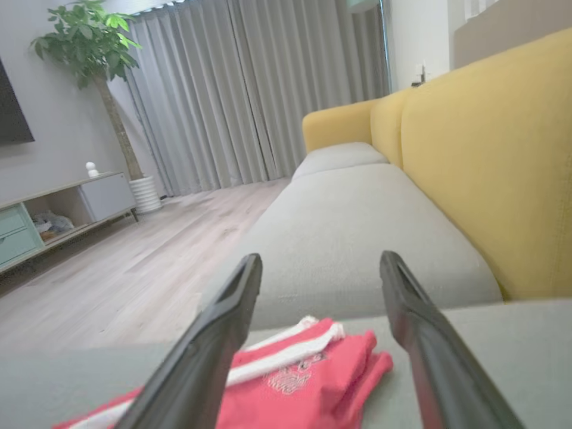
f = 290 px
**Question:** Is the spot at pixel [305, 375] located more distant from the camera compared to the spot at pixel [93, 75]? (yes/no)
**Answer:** No

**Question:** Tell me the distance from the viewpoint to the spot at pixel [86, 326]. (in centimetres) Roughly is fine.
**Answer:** Roughly 124 centimetres

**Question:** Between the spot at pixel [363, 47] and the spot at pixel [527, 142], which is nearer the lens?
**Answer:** The spot at pixel [527, 142]

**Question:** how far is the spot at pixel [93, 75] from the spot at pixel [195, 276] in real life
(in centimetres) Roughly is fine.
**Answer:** Roughly 256 centimetres

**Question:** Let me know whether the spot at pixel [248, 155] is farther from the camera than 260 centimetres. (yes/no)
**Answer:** Yes

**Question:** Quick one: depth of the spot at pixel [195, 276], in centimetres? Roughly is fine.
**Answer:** Roughly 147 centimetres

